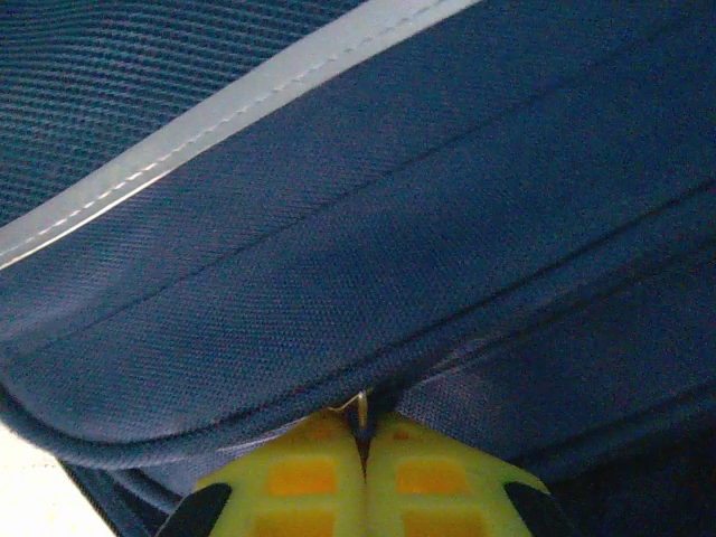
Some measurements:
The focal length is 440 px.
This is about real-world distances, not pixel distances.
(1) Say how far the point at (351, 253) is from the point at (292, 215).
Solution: approx 0.015 m
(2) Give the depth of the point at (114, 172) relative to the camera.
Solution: Looks like 0.093 m.
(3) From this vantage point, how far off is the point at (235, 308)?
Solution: 0.091 m.
